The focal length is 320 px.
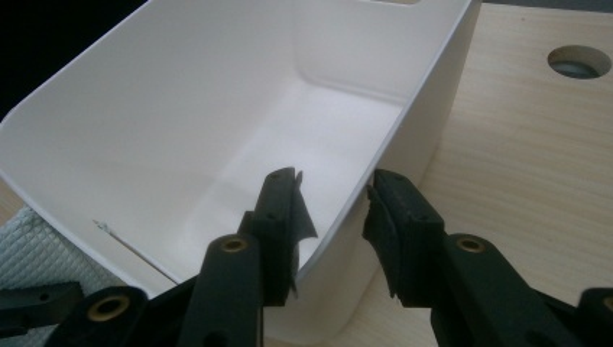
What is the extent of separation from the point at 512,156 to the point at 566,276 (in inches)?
3.78

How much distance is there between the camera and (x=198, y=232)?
262 millimetres

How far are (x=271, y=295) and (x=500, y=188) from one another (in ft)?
0.754

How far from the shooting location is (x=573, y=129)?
0.843ft

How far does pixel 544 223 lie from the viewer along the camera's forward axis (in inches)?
8.69

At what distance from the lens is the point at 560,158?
9.64 inches

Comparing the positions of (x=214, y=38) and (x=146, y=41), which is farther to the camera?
(x=214, y=38)

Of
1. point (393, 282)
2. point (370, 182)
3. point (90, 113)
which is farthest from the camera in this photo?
point (90, 113)

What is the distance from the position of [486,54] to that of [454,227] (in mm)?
202

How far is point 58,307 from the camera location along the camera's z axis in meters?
0.168

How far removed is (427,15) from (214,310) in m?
0.261

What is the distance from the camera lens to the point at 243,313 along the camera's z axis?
52mm

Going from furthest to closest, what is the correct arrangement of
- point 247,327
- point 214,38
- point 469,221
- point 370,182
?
point 214,38 > point 469,221 > point 370,182 > point 247,327

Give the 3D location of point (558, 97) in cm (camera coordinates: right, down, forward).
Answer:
(22.4, -6.7, 27.7)

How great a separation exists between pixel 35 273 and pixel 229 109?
0.589 feet

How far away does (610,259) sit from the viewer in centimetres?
20.1

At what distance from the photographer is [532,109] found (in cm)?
27.5

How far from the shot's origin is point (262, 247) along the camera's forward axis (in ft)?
0.241

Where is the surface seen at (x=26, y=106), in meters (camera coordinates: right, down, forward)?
(-0.155, -0.037, 0.173)

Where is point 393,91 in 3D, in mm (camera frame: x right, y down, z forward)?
(83, -77, 297)

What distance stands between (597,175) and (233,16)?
309 mm

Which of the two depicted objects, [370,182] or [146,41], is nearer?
[370,182]
